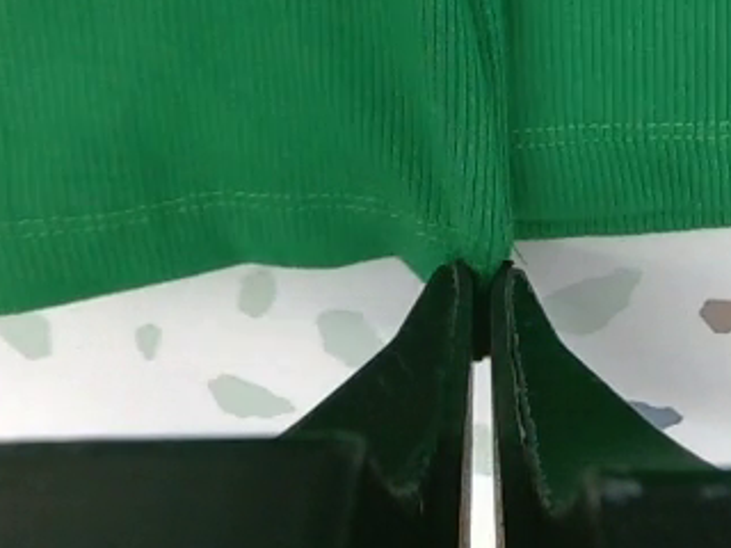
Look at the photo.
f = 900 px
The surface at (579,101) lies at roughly 14.1 centimeters from the camera.
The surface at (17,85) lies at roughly 15.4 centimeters from the camera.
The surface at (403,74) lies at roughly 14.3 centimeters from the camera.
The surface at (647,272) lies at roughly 16.0 centimeters from the camera.
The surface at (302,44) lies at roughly 14.7 centimeters from the camera.
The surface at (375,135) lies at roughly 15.0 centimeters from the camera.
